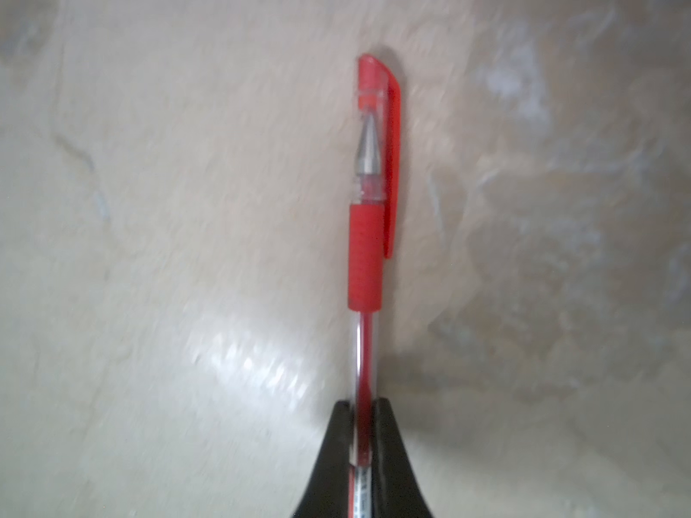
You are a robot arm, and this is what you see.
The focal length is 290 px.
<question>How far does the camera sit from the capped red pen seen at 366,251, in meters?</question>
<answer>~0.087 meters.</answer>
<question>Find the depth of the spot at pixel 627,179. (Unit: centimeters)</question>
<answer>~7.8 centimeters.</answer>
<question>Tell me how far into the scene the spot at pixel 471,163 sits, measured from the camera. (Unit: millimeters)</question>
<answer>~85 millimeters.</answer>
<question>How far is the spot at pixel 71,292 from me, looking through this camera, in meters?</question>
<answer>~0.115 meters.</answer>
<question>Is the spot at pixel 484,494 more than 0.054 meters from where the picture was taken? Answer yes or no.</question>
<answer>Yes.</answer>
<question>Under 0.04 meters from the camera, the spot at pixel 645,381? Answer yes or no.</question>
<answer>No.</answer>
